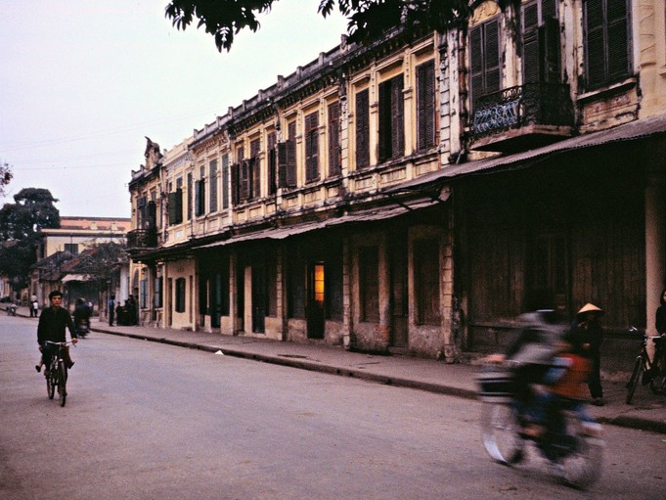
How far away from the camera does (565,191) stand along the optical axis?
1457cm

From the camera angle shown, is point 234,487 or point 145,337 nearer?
point 234,487

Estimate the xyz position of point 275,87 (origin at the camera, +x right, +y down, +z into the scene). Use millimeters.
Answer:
(-2188, -6151, 28528)

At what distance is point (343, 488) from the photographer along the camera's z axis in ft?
21.1

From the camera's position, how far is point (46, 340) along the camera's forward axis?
1229cm

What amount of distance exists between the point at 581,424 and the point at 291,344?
62.0 feet

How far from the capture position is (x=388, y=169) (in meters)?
20.8

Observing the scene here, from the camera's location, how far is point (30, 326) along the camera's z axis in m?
42.2

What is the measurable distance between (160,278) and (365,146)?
23164 mm

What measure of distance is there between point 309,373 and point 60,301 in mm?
6512

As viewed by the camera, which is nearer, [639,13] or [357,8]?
[357,8]

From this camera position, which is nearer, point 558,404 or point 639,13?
point 558,404

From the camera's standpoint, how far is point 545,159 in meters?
12.5

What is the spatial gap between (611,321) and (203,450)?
8.46 m

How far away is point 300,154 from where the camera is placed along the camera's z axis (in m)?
26.3

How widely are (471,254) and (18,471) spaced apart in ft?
39.7

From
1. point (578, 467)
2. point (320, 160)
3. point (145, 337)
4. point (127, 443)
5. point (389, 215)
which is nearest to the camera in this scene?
point (578, 467)

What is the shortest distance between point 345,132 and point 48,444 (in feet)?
53.0

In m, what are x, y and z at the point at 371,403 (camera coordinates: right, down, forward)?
(0.60, 2.40, 11.81)

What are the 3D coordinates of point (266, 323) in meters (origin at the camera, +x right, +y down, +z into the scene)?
(-2.51, 2.77, 28.44)

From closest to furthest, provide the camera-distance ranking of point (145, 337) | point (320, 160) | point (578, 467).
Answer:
point (578, 467) → point (320, 160) → point (145, 337)

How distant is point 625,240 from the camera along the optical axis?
1327cm

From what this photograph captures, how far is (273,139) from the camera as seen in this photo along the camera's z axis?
28.8 meters
